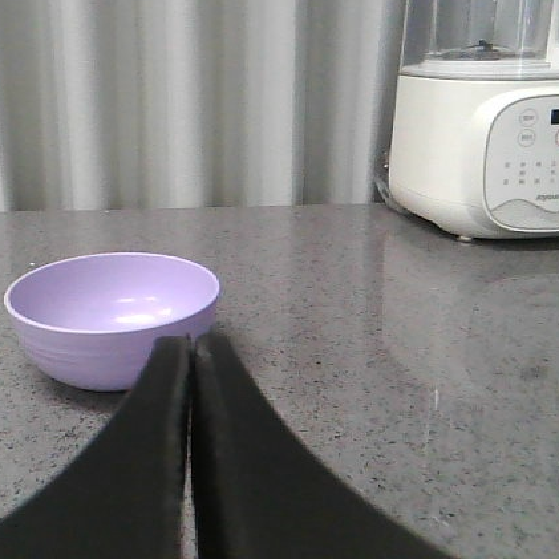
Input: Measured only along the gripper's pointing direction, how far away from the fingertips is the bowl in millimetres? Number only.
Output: 302
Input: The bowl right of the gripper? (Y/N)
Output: N
